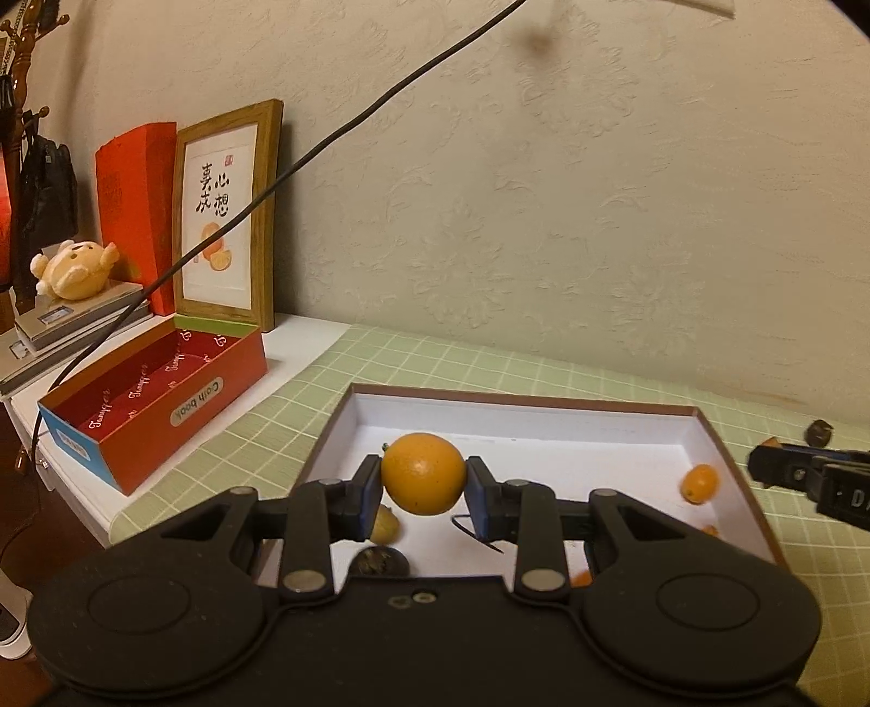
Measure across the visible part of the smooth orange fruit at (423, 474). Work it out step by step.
True size ≈ 3.0 cm
Opposite edges: (423, 433), (423, 515)
Size in pixels = 515 - 433 = 82 px
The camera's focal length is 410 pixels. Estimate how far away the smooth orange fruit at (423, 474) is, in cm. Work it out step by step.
Depth = focal length × true size / size in pixels = 410 × 3.0 / 82 = 15.0 cm
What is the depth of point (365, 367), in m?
0.461
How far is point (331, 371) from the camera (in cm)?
45.5
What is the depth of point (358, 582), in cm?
6.1
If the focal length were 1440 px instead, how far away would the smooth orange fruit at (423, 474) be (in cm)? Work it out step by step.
Depth = focal length × true size / size in pixels = 1440 × 3.0 / 82 = 52.7 cm
